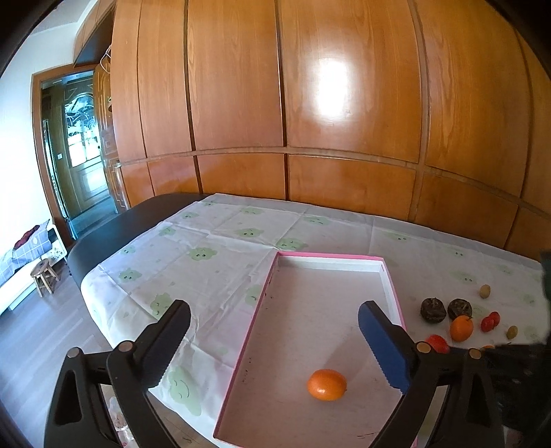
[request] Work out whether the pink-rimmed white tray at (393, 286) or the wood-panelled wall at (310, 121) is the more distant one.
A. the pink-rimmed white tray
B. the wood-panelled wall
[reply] B. the wood-panelled wall
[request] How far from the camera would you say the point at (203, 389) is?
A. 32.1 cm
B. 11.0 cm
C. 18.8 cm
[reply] C. 18.8 cm
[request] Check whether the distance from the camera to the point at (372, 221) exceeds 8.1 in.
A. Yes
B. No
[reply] A. Yes
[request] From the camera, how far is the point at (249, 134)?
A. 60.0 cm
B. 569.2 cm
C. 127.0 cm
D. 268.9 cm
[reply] A. 60.0 cm
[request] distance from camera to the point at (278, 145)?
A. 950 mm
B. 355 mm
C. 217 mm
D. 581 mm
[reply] D. 581 mm
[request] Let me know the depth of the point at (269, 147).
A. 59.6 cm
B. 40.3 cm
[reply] A. 59.6 cm
